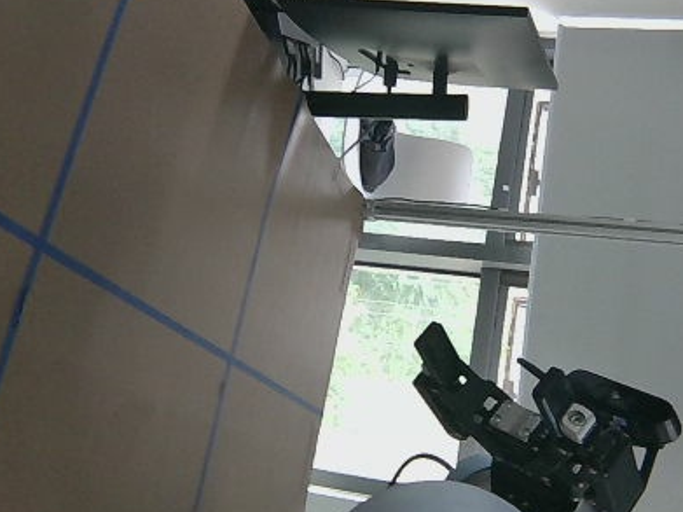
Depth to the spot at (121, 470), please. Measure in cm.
It's 85.3 cm away.
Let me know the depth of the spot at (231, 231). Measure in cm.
I'd say 103.4 cm.
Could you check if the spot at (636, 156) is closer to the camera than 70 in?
No
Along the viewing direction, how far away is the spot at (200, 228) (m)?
The depth is 0.962 m.
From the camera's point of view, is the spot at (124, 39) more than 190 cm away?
No
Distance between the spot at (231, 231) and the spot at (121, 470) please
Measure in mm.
Roughly 323 mm in a straight line.
